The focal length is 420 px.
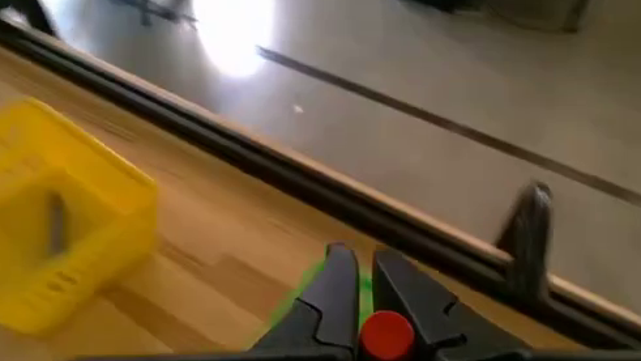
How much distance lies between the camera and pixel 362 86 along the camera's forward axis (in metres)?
2.005

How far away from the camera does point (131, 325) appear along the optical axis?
26.3 centimetres

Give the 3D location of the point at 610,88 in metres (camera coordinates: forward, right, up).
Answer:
(2.092, 1.464, 0.464)

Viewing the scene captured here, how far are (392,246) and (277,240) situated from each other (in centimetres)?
8.5

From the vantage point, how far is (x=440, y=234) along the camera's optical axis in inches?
11.84

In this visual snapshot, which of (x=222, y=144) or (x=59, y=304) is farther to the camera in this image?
(x=222, y=144)

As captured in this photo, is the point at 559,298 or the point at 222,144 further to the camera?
the point at 222,144

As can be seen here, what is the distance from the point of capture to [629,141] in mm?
1798

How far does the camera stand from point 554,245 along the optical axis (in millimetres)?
1392

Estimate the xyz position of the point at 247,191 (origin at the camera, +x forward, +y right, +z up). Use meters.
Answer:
(0.344, -0.059, -0.009)

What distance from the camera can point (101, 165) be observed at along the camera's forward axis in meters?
0.298

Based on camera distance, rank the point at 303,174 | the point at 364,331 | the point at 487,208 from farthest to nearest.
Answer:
the point at 487,208, the point at 303,174, the point at 364,331

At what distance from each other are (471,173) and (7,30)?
1.485m

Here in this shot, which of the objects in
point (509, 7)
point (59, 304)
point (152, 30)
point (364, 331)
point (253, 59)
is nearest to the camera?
point (364, 331)

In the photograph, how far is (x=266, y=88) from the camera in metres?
1.964

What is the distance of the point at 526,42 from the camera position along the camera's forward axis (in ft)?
7.812

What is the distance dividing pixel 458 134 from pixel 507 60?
2.445 feet

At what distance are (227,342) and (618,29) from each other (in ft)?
10.229

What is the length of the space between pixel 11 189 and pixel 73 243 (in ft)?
0.254

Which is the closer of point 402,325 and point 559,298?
point 402,325

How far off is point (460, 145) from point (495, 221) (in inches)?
15.75

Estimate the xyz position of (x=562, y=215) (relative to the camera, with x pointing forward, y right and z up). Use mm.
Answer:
(1488, 869, -125)

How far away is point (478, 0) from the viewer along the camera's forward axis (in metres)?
2.702
